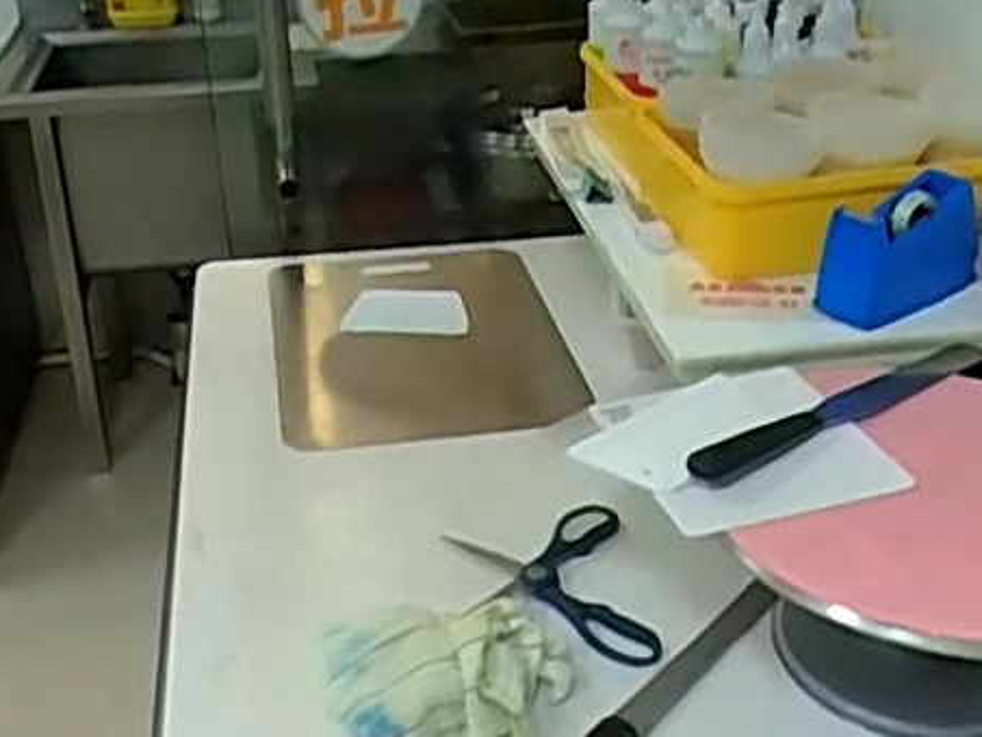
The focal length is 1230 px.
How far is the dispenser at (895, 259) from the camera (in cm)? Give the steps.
Edges: (814, 289), (978, 215)
True span ≈ 14.5 cm
Span in pixels = sqrt((978 - 814)^2 + (289 - 215)^2) = 180 px
Distance from the camera = focal length * true span / span in pixels = 1230 * 14.5 / 180 = 99.1 cm
